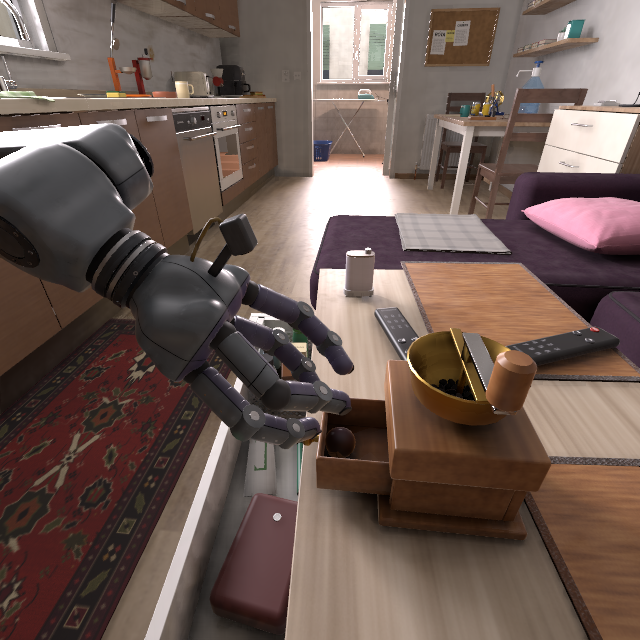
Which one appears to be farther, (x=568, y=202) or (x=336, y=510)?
(x=568, y=202)

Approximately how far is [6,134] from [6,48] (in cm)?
204.4

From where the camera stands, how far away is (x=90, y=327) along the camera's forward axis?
1.617 meters

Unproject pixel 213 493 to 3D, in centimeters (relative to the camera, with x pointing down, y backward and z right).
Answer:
(24.9, -52.6, -15.3)

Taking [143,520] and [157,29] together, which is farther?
[157,29]

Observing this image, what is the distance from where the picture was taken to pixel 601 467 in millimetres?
388

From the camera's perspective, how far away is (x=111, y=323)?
5.591 feet

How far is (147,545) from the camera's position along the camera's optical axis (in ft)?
2.832

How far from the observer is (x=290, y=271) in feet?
7.298

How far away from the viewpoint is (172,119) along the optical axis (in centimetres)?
210.9

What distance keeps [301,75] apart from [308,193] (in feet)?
4.924

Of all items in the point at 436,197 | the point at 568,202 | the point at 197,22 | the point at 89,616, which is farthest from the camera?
the point at 436,197

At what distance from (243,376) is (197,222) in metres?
2.501

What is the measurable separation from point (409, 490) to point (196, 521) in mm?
297

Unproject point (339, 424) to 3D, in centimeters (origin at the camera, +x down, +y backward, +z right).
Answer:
(12.0, -41.9, 2.2)

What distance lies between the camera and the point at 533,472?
28.6cm

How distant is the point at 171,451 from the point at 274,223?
2323 millimetres

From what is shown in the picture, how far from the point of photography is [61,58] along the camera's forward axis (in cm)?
197.2

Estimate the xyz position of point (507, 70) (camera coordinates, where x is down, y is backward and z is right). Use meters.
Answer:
(-2.773, -4.073, 2.084)

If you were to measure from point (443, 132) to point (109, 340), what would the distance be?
426.1cm

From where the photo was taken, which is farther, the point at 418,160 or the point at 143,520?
the point at 418,160

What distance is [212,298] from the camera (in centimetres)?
27.3

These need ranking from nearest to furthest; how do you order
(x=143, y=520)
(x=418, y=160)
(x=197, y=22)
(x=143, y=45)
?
(x=143, y=520), (x=143, y=45), (x=197, y=22), (x=418, y=160)
